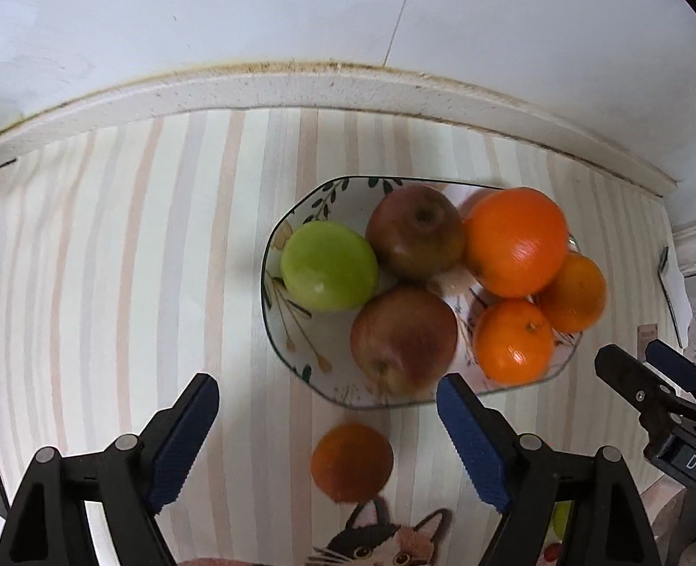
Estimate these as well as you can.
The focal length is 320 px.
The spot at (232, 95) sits 22.4 centimetres from the camera.
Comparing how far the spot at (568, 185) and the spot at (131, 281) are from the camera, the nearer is the spot at (131, 281).
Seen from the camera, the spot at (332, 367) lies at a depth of 20.5 centimetres.
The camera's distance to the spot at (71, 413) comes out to 17.9 centimetres.
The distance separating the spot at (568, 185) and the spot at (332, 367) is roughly 31.9 centimetres.
